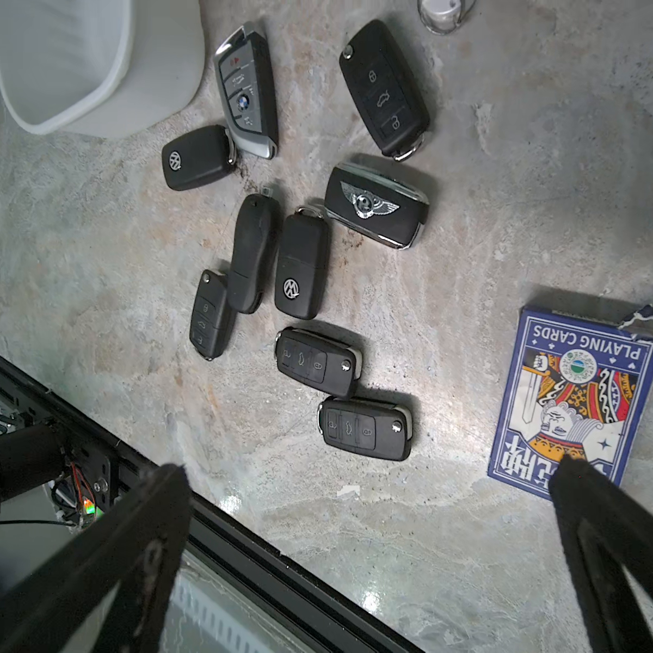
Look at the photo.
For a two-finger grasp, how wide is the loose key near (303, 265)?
about 3.6 centimetres
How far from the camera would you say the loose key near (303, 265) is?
about 23.8 centimetres
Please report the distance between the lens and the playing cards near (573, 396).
about 17.7 centimetres
